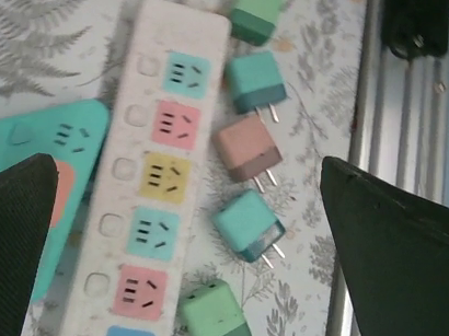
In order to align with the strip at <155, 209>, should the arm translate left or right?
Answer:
left
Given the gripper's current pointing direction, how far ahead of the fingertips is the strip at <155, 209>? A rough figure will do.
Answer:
3 inches
